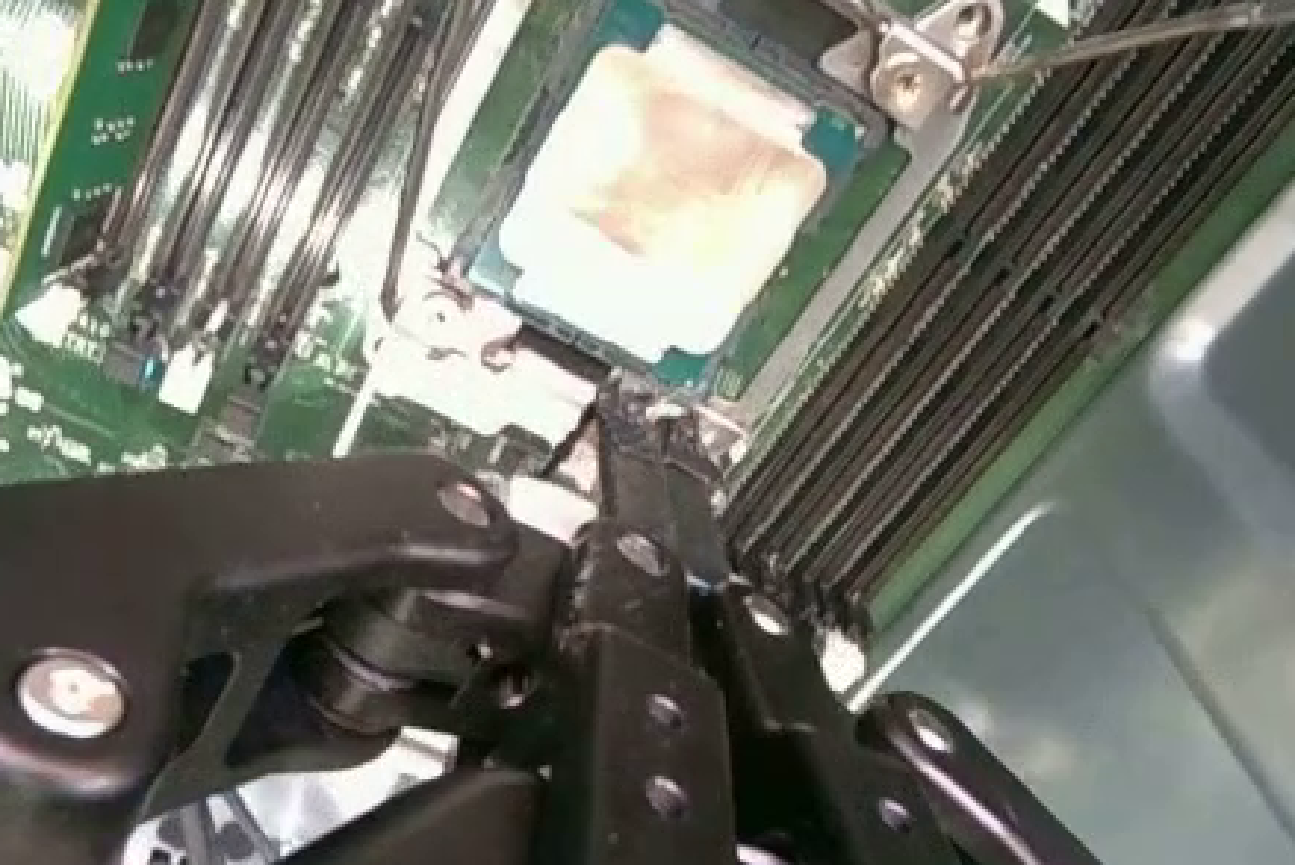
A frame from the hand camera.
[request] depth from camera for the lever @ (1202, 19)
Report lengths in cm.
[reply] 17.3 cm.
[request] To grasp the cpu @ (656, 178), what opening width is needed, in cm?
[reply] 4.3 cm.
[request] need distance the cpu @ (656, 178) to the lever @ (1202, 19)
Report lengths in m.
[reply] 0.084 m.
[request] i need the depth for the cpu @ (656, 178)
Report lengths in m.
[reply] 0.186 m.
